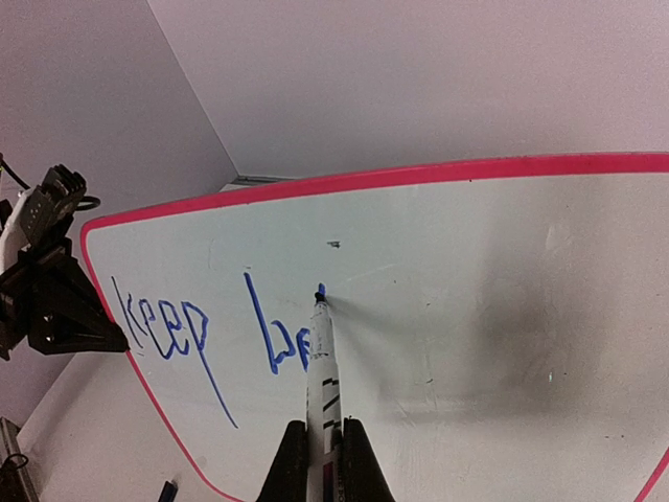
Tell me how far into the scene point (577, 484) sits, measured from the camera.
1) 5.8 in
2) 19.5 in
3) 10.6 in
1) 5.8 in
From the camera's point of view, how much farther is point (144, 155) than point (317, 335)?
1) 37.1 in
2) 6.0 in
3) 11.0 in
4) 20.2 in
4) 20.2 in
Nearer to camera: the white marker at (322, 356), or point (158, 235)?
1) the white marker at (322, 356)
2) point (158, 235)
1) the white marker at (322, 356)
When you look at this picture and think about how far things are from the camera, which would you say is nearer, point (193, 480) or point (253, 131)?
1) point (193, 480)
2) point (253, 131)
1) point (193, 480)
